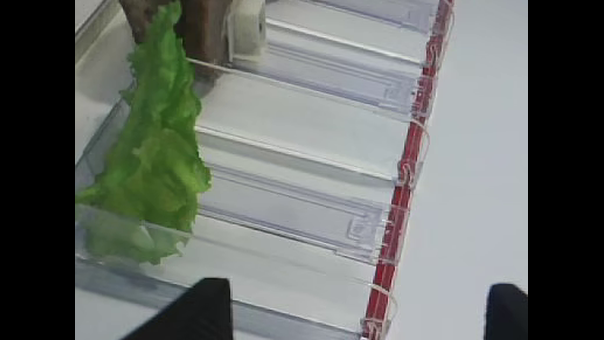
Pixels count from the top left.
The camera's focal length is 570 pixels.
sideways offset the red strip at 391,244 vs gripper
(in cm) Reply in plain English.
My estimate is 1.6 centimeters right.

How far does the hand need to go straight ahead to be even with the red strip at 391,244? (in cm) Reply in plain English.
Something like 19.3 centimeters.

